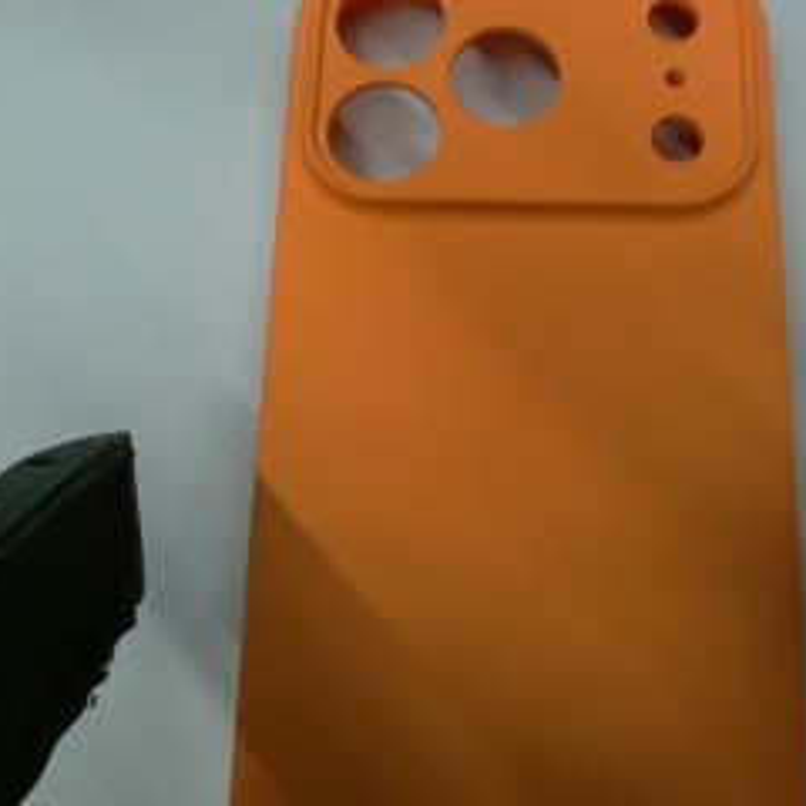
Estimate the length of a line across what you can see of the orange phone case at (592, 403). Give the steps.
Physical size ~ 7.2 cm
Opposite edges: (263, 403), (787, 403)
Size in pixels = 787 - 263 = 524 px
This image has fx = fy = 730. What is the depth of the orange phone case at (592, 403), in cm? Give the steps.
Distance = focal length * physical size / size in pixels = 730 * 7.2 / 524 = 10.0 cm
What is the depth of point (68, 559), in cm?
7.0
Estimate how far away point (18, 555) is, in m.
0.063
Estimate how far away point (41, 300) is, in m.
0.122
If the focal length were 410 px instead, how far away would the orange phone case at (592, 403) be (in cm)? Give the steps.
Distance = focal length * physical size / size in pixels = 410 * 7.2 / 524 = 5.6 cm
